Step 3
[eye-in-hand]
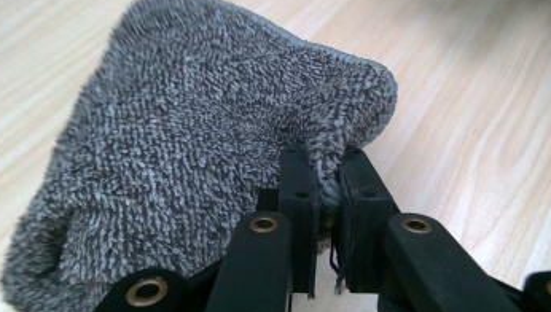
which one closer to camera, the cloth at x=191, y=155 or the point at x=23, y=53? the cloth at x=191, y=155
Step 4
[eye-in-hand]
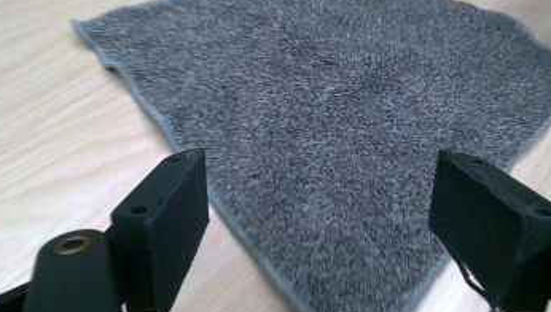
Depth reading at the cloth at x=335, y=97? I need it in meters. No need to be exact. 0.22 m
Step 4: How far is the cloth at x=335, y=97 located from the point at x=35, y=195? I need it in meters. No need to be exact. 0.17 m
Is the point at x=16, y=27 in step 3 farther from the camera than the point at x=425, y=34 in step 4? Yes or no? no
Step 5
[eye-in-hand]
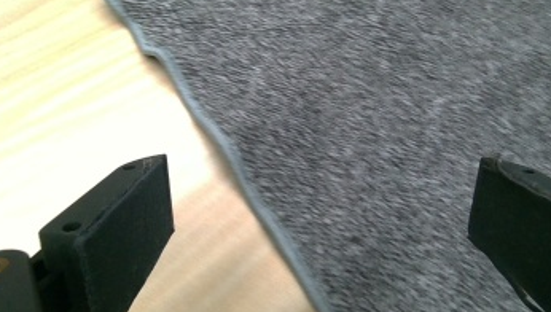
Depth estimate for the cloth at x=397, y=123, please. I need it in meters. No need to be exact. 0.16 m
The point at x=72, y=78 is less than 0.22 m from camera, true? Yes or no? yes
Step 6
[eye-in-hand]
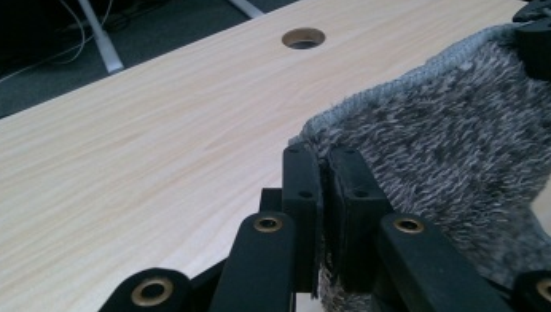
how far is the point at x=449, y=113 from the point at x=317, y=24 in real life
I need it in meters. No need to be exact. 0.34 m
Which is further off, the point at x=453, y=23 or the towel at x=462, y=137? the point at x=453, y=23
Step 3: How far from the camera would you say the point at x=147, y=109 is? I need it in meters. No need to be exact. 0.13 m
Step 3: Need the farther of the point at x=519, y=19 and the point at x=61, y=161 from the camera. the point at x=519, y=19
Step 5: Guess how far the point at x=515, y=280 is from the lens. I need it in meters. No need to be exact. 0.07 m
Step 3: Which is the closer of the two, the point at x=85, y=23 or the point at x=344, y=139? the point at x=344, y=139
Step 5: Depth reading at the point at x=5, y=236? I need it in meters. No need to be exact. 0.12 m
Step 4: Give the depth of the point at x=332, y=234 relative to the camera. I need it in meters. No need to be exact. 0.17 m
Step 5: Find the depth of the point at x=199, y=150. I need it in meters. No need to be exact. 0.14 m
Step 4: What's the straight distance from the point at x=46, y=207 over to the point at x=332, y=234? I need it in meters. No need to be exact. 0.14 m
